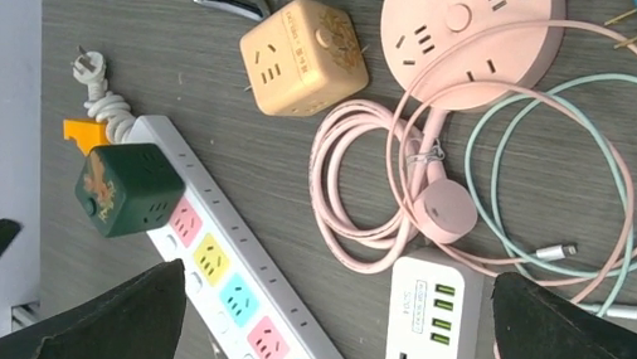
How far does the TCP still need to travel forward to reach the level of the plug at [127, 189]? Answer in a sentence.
The along-axis distance from the fingertips to the plug at [127, 189] works out to 190 mm.
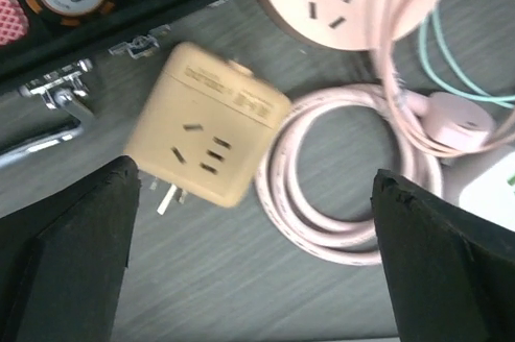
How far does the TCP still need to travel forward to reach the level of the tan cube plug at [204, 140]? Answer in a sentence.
The along-axis distance from the fingertips to the tan cube plug at [204, 140] works out to 35 mm.
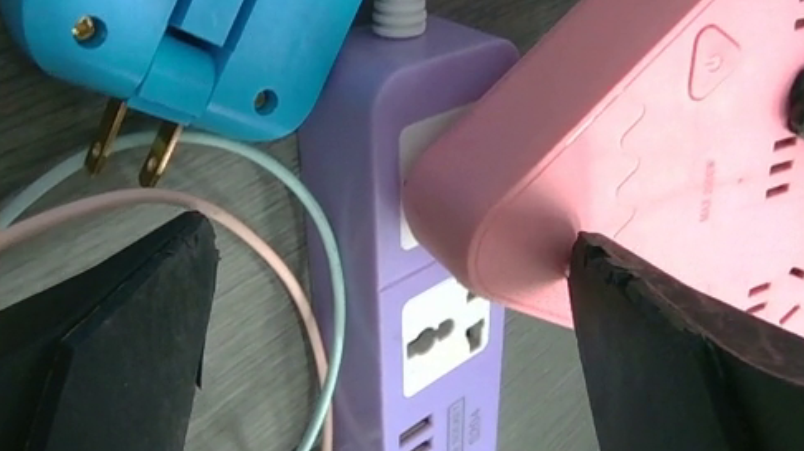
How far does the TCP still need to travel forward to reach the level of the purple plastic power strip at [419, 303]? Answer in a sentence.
The along-axis distance from the fingertips to the purple plastic power strip at [419, 303] works out to 9 mm.
